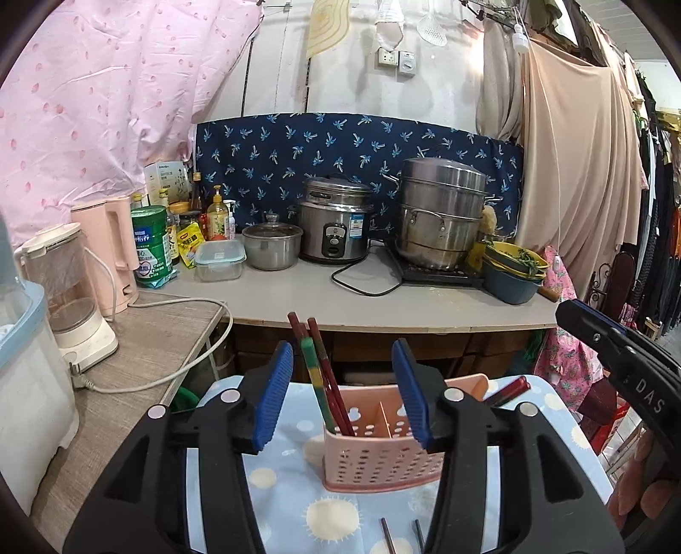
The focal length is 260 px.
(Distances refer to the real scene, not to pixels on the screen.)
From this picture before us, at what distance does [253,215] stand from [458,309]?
900 millimetres

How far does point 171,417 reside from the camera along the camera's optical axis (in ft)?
0.210

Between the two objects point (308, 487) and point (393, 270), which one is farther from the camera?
point (393, 270)

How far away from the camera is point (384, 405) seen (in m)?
0.259

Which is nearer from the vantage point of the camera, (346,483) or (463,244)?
(346,483)

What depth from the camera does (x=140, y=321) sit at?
1.348ft

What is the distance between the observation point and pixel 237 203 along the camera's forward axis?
3.435 feet

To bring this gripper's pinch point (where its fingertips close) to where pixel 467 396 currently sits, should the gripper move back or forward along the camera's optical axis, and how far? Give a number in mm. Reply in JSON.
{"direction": "back", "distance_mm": 58}

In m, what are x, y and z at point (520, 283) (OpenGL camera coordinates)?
(0.526, -0.020, -0.639)

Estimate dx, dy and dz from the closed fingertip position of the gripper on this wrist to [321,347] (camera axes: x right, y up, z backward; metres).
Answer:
(-0.017, -0.028, -0.096)

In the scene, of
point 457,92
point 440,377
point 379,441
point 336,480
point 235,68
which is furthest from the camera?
point 457,92

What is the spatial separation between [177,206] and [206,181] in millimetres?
223

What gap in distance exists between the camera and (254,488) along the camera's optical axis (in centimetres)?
23.3

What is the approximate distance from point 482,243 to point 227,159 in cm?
103.9

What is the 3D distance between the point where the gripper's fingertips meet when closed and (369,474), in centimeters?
20.9

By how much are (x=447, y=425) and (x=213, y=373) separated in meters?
0.653

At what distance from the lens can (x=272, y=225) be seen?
76.1 cm

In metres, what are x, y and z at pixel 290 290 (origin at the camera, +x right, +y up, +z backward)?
(-0.130, -0.037, -0.662)

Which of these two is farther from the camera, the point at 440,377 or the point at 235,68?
the point at 235,68

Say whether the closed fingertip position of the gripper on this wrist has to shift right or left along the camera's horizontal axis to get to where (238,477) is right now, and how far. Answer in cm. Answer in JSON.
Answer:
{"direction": "left", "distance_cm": 2.5}

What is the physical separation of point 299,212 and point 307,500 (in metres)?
0.778

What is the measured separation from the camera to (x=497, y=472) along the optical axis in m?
0.247

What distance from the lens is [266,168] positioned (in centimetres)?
97.7

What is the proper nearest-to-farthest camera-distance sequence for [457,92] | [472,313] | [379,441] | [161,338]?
[379,441] → [161,338] → [472,313] → [457,92]

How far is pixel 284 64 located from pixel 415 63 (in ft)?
1.908

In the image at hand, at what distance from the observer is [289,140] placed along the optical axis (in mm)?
919

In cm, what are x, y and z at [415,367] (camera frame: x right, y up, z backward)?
(2.9, -3.5, -9.4)
